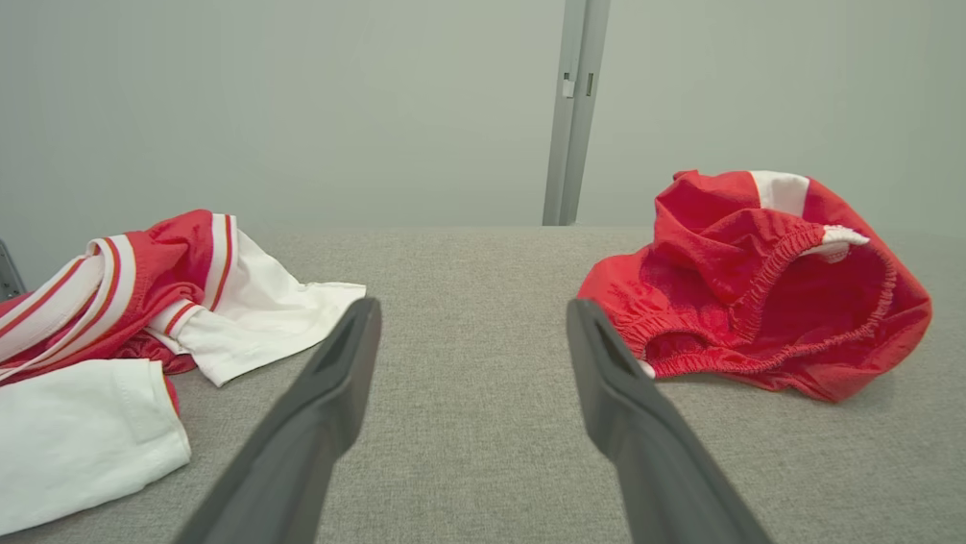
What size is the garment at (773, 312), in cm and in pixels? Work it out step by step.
Physical size ≈ 17.6 cm
Opposite edges: (657, 197), (854, 393)
Size in pixels = √((854 - 657)² + (393 - 197)²) = 278 px
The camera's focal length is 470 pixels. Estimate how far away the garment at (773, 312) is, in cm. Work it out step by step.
Distance from the camera = focal length × physical size / size in pixels = 470 × 17.6 / 278 = 29.8 cm
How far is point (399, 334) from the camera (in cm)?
33.3
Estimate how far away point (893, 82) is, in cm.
78.1
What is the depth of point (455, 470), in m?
0.243
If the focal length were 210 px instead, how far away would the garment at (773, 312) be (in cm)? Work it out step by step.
Distance from the camera = focal length × physical size / size in pixels = 210 × 17.6 / 278 = 13.3 cm
